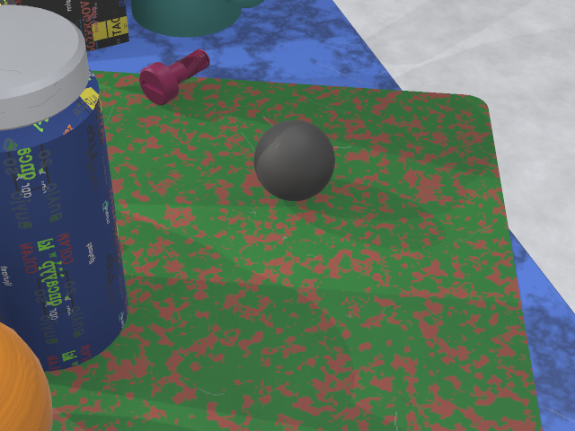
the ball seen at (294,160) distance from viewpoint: 415 millimeters
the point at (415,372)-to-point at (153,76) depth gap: 121 millimeters
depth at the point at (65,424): 342 millimeters
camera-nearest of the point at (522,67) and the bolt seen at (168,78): the bolt seen at (168,78)
